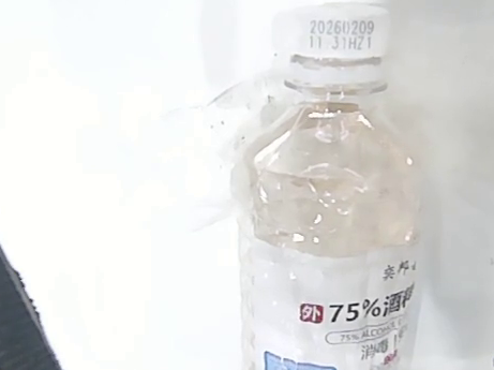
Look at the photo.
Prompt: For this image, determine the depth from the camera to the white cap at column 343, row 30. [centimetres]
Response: 17.4 centimetres.

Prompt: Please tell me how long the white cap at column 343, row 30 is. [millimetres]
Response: 37 millimetres.

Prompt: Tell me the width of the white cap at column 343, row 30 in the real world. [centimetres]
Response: 1.8 centimetres.

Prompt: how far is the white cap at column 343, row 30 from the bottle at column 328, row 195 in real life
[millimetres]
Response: 57 millimetres.

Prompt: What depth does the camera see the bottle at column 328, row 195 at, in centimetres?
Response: 18.2 centimetres.

